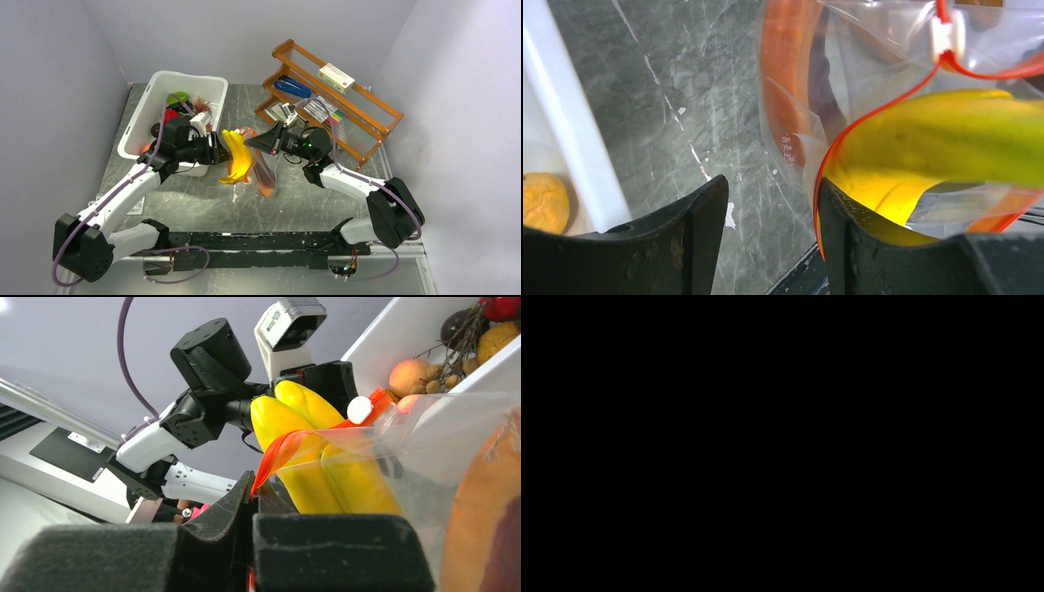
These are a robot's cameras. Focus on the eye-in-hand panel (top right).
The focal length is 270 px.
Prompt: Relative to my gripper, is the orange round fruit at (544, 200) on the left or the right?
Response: Left

